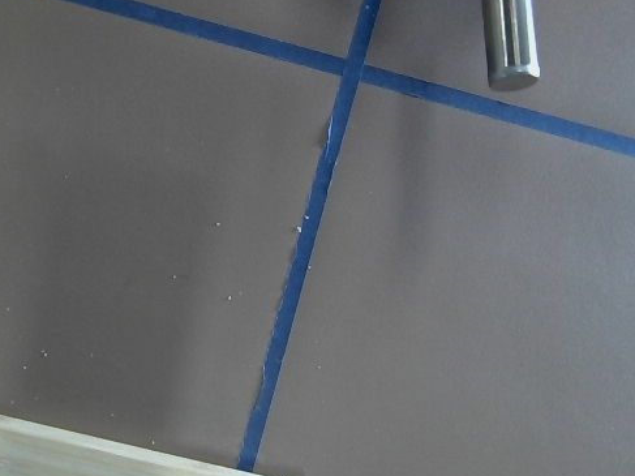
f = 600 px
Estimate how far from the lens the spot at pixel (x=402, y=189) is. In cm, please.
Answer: Close to 35.4 cm.
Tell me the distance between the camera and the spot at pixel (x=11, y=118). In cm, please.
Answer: It's 33.5 cm away.
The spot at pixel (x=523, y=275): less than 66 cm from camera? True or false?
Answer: true
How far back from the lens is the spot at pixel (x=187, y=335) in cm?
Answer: The camera is 34.6 cm from the spot at pixel (x=187, y=335).
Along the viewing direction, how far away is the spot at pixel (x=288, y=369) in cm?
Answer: The depth is 35.1 cm.
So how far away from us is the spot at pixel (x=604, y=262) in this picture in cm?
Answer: Maybe 36.4 cm.
